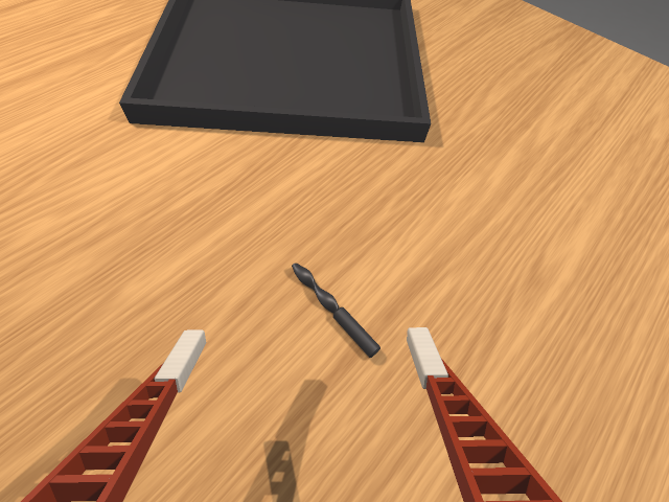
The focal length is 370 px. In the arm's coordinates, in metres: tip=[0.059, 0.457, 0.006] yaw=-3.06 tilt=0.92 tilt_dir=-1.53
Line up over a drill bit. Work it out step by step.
Drill bit: pixel (338, 313)
Spot straight below the gripper: (306, 367)
Error right in the image ≈ 0.017 m
Error up in the image ≈ 0.030 m
Image right, in the arm's axes = (cos(yaw), sin(yaw)) = (cos(-3.06), sin(-3.06)) = (-0.997, -0.082)
Image up, in the arm's axes = (-sin(yaw), cos(yaw)) = (0.082, -0.997)
Move = error right × image right + error up × image up = 0.017 × (-0.997, -0.082) + 0.030 × (0.082, -0.997) = (-0.014, -0.031) m
New position = tip + move = (0.059, 0.457) + (-0.014, -0.031) = (0.045, 0.426) m
Distance to move = √((-0.014)² + (-0.031)²) = 0.034 m
Lined up to begin with (within 0.02 m)? 0.034 ≥ 0.02, so no
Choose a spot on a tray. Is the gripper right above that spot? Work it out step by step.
Tray: pixel (283, 69)
Spot straight below the gripper: (306, 367)
Error right in the image ≈ -0.028 m
Error up in the image ≈ 0.271 m
Image right, in the arm's axes = (cos(yaw), sin(yaw)) = (cos(-3.06), sin(-3.06)) = (-0.997, -0.082)
Image up, in the arm's axes = (-sin(yaw), cos(yaw)) = (0.082, -0.997)
Move = error right × image right + error up × image up = -0.028 × (-0.997, -0.082) + 0.271 × (0.082, -0.997) = (0.050, -0.268) m
New position = tip + move = (0.059, 0.457) + (0.050, -0.268) = (0.109, 0.189) m
Distance to move = √(0.050² + (-0.268)²) = 0.273 m
Lined up (within 0.02 m)? 0.273 ≥ 0.02, so no
